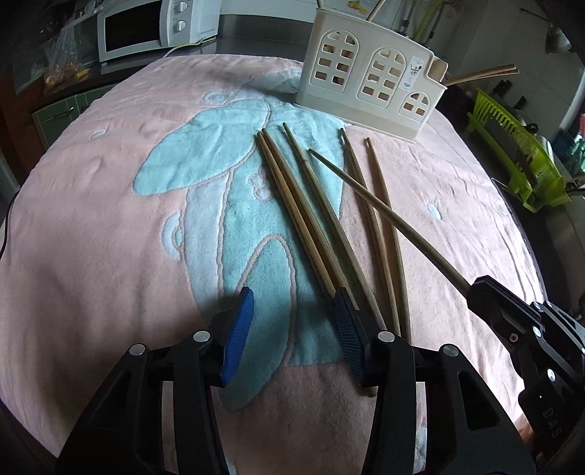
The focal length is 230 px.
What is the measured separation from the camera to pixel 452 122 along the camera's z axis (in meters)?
0.555

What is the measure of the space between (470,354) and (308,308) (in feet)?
0.495

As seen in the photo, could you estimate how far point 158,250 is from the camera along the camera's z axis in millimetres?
128

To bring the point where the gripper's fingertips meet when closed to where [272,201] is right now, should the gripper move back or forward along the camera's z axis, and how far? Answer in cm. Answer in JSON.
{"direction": "forward", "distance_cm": 3.9}

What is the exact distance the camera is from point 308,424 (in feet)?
0.302

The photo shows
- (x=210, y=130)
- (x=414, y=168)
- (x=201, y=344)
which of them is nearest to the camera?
(x=201, y=344)

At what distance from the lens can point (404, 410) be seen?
0.042 metres

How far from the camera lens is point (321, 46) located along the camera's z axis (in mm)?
192

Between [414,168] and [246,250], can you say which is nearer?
[246,250]

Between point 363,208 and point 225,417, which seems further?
point 363,208

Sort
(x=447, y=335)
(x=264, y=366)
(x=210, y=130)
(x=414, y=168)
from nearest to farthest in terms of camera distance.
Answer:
(x=264, y=366)
(x=447, y=335)
(x=210, y=130)
(x=414, y=168)

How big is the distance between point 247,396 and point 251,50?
0.754 metres

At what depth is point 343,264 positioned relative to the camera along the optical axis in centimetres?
15.2

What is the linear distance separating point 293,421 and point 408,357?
76 mm

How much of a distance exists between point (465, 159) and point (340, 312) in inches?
16.50

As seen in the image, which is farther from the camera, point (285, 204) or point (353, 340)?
point (285, 204)

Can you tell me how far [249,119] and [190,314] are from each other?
0.209 meters

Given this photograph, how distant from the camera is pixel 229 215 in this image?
155 millimetres

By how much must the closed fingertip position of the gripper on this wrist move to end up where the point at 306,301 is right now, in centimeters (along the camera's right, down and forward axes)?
(0.8, 0.5, 0.3)

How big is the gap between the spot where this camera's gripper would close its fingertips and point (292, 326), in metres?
0.019

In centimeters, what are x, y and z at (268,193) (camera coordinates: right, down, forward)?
(-2.1, -3.4, 17.5)

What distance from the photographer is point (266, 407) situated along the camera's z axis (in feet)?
0.310

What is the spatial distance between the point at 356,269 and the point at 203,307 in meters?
0.100

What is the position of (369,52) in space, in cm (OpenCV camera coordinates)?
(8.6, -21.2, 18.5)

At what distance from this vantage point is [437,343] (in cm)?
13.0

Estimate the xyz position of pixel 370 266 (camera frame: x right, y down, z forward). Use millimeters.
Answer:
(55, 22, 155)

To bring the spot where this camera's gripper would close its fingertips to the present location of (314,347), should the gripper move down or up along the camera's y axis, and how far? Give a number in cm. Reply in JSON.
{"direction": "down", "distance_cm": 3.0}
